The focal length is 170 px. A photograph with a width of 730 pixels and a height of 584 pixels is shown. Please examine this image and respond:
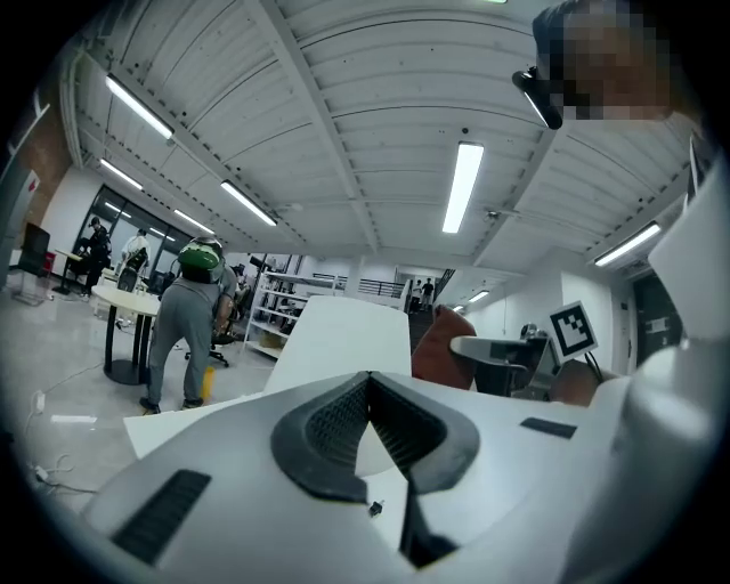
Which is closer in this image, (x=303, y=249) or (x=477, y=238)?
(x=477, y=238)

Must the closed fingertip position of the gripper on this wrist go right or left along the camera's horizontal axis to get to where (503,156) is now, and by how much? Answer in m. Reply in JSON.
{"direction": "right", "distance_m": 1.370}

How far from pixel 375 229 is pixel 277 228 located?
82.32 inches

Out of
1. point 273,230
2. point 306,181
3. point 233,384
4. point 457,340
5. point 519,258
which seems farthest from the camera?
point 273,230

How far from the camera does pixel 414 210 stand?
7.829ft

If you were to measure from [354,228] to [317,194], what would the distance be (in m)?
0.99

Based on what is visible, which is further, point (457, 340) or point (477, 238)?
point (477, 238)

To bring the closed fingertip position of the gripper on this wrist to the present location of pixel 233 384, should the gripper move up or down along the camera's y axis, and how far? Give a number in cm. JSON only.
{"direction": "down", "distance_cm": 120.2}

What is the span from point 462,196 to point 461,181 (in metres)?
0.18

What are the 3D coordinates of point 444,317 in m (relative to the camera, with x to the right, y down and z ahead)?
(0.115, 0.039, 0.236)

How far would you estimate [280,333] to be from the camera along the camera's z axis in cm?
317.4

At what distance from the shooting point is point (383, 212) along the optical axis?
8.564 ft

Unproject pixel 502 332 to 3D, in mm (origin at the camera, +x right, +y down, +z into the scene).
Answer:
(3187, 972, 3326)

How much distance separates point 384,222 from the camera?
2.87m

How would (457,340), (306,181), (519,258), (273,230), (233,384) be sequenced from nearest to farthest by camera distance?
1. (457,340)
2. (233,384)
3. (306,181)
4. (519,258)
5. (273,230)

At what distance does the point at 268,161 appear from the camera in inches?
73.13

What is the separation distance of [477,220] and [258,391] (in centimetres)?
390.5

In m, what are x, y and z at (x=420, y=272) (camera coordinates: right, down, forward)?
(1.836, -0.628, 5.572)

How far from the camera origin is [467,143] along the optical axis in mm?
933

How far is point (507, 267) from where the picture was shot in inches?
116.28

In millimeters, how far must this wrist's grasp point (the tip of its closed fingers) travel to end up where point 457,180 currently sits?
1761

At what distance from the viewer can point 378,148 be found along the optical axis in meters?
1.54

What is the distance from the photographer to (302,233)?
379.8 centimetres

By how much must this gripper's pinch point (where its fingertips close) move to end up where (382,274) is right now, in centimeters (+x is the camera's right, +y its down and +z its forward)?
(60.3, -63.5, 589.1)

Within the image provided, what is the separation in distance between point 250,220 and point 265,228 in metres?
0.41

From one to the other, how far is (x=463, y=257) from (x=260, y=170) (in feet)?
12.80

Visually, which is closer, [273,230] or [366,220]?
[366,220]
